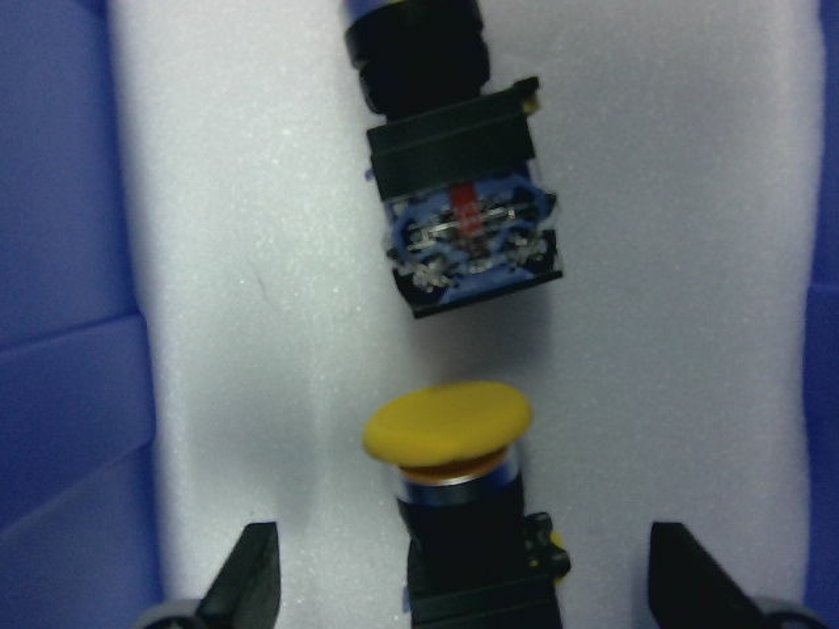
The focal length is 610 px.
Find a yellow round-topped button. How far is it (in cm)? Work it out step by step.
Location: (443, 425)
Edge pixels: (364, 439), (530, 409)
Apparent size = √((530 − 364)² + (439 − 409)²) = 169 px
Actual size ≈ 4.0 cm
Distance = focal length × actual size / apparent size = 610 × 4.0 / 169 = 14.4 cm
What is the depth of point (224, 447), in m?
0.17
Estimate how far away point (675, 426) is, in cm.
16.4
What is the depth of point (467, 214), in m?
0.12
